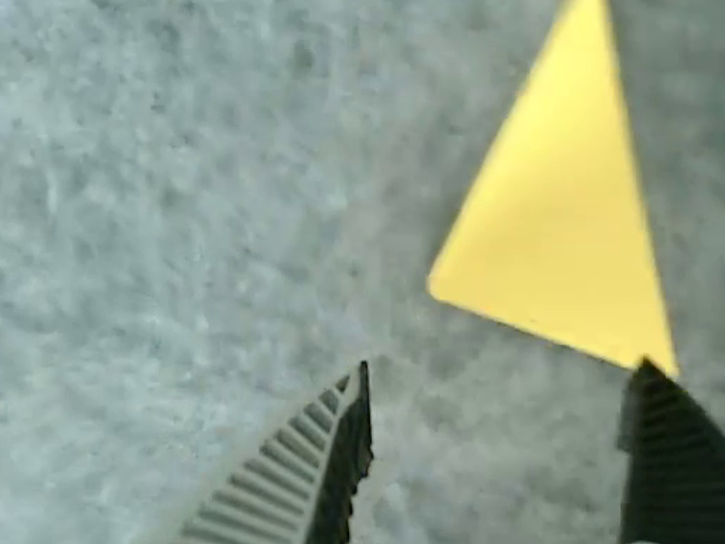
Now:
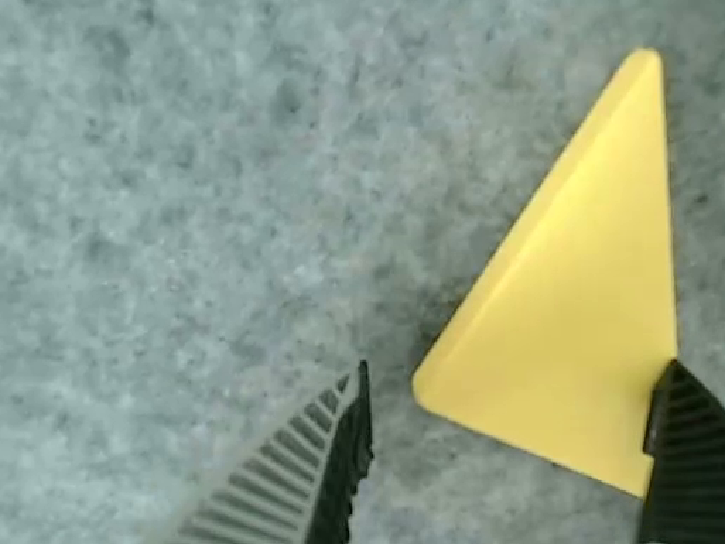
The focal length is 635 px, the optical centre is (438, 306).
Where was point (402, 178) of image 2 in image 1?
[401, 110]
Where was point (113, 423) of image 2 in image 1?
[197, 344]
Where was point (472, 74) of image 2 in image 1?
[446, 16]
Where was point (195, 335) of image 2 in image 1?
[254, 262]
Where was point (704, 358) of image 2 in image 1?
[675, 238]
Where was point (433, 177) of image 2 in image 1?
[425, 106]
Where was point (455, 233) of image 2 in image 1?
[450, 152]
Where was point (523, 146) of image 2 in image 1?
[495, 72]
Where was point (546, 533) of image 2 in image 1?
[560, 411]
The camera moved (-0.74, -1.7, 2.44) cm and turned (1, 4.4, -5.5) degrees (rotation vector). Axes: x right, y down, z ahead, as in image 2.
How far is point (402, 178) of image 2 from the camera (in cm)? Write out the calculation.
Match in image 1: (401, 110)
Lens distortion: small
Corrected for the turn = (401, 110) rotated by (-1, -4.4, 5.5) degrees = (371, 116)
Disparity in y = 116 - 178 = -62 px
Pixels from centre = 116 - 306 = -190 px
Depth = (focal length * move down - pixels from centre * move ahead) / disparity = (635 * (-1.7) - (-190) * 2.44) / (-62) = (-1079.5 - (-463.6)) / (-62) = -615.9 / (-62) = 9.9 cm
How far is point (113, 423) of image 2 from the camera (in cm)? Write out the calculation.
Match in image 1: (197, 344)
Lens distortion: small
Corrected for the turn = (197, 344) rotated by (-1, -4.4, 5.5) degrees = (136, 330)
Disparity in y = 330 - 423 = -93 px
Pixels from centre = 330 - 306 = 24 px
Depth = (focal length * move down - pixels from centre * move ahead) / disparity = (635 * (-1.7) - 24 * 2.44) / (-93) = (-1079.5 - 58.56) / (-93) = -1138.06 / (-93) = 12.2 cm
